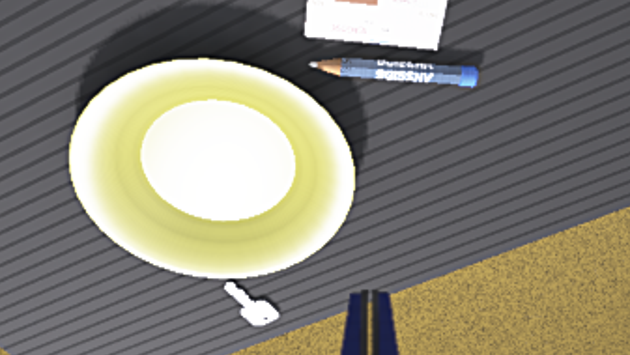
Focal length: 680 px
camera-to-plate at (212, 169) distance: 39 centimeters
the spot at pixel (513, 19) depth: 33 centimeters
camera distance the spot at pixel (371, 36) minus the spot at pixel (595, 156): -8 centimeters
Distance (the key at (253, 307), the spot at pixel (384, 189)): 13 centimeters
